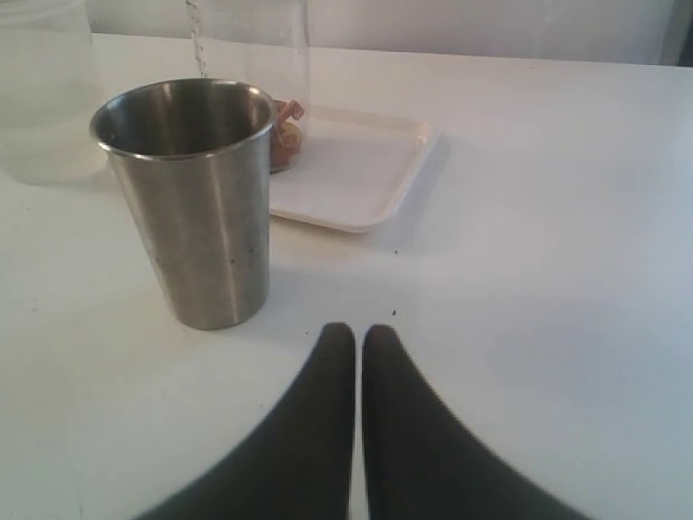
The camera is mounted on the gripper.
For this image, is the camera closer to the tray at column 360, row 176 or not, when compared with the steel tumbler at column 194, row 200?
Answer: nope
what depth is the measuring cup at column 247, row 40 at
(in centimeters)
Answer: 38.5 cm
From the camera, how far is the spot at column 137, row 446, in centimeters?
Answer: 28.4 cm
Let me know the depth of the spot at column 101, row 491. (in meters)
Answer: 0.267 m
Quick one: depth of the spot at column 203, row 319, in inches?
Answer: 13.1 in
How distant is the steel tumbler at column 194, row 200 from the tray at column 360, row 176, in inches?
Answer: 8.7 in
